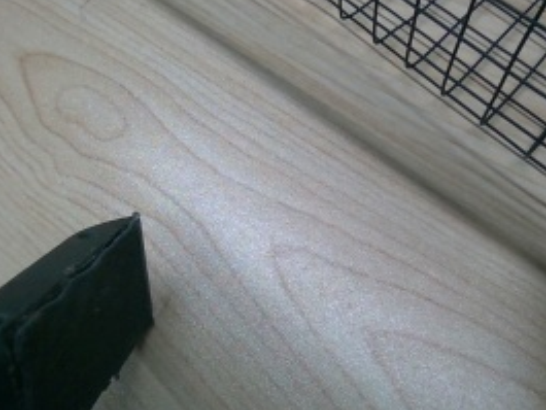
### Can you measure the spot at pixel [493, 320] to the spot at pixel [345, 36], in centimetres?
8.8 centimetres

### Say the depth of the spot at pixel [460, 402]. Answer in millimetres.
83 millimetres

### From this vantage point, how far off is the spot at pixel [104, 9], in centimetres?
14.5 centimetres

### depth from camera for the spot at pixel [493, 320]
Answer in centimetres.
8.9 centimetres

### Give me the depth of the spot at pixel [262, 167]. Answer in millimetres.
112 millimetres

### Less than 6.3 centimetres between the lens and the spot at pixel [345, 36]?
nope

